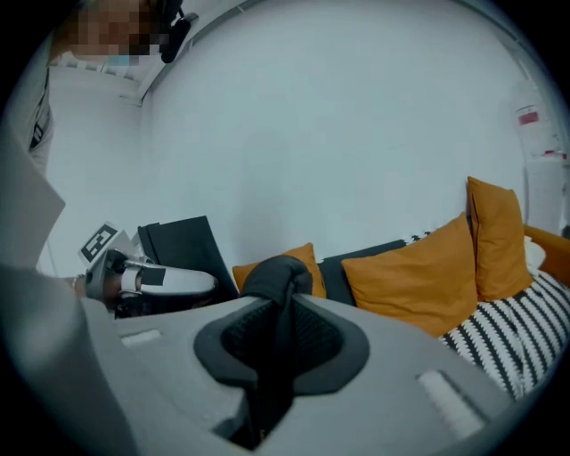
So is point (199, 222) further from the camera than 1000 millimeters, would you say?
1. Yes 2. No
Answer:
2
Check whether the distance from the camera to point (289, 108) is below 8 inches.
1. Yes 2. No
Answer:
2
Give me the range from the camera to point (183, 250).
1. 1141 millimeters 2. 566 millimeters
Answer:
2
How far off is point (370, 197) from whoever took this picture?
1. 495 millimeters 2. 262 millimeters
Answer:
1
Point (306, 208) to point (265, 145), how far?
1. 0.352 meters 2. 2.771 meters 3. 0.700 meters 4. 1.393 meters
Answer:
1
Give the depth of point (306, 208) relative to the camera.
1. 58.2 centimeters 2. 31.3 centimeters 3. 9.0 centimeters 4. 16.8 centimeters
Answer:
1
